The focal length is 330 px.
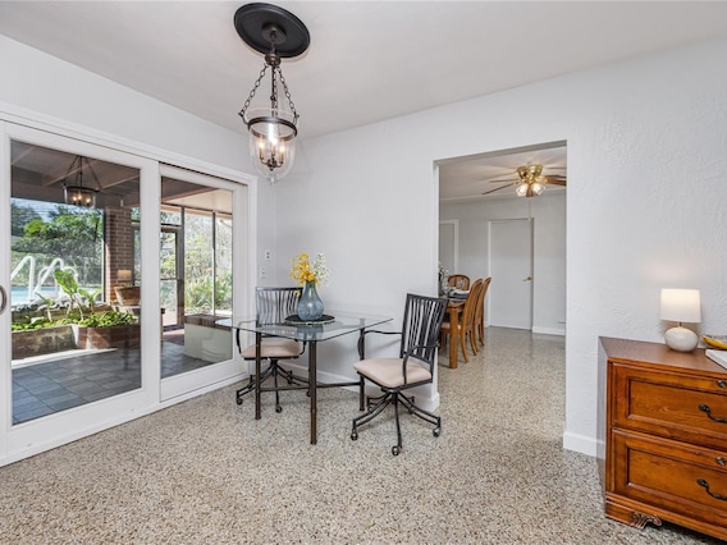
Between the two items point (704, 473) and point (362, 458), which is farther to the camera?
point (362, 458)

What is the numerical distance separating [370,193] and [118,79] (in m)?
2.03

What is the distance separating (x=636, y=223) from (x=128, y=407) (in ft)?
12.4

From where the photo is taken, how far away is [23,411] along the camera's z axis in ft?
7.14

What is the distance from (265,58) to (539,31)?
1.56 metres

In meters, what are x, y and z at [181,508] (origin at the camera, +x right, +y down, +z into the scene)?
(-0.90, 1.17, 1.69)

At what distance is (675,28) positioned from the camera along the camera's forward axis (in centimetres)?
171

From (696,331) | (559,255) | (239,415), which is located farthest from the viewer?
(559,255)

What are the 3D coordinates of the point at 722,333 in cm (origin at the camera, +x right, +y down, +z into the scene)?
(201, 34, 174)

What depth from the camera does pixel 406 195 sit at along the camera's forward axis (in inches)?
112

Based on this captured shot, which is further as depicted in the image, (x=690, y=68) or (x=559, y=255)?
(x=559, y=255)

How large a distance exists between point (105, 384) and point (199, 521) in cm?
155

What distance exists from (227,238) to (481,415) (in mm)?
2936

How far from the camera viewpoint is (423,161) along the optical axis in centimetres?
275

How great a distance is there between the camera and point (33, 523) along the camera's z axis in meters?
1.62

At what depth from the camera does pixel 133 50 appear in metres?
2.10

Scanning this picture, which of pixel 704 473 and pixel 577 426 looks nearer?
pixel 704 473

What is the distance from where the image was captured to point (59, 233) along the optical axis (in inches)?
93.2

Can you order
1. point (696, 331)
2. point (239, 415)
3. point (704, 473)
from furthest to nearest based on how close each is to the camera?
point (239, 415) > point (696, 331) > point (704, 473)

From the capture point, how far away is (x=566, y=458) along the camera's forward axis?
203 centimetres

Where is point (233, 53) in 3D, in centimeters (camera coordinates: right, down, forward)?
(-80, -136, 208)

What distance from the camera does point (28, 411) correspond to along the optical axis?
220 centimetres

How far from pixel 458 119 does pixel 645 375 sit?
210 centimetres
